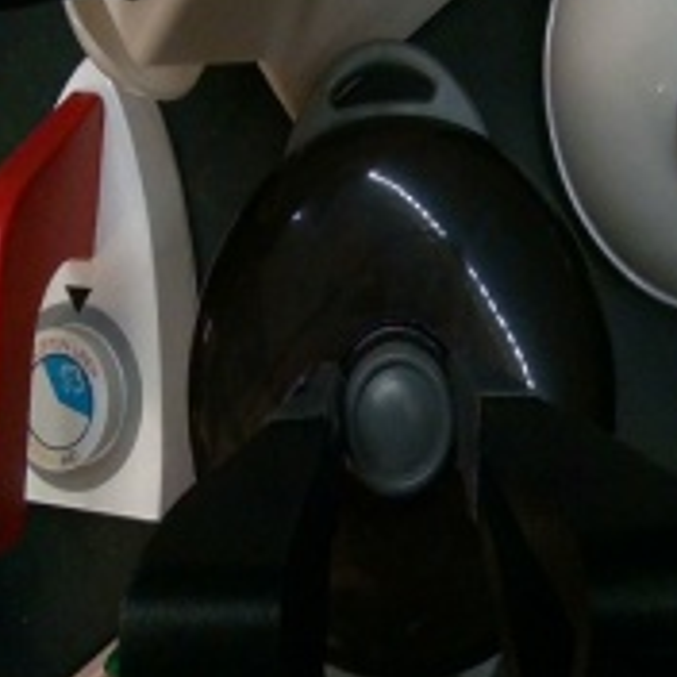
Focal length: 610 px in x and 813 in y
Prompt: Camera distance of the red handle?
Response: The camera is 17.1 cm from the red handle.

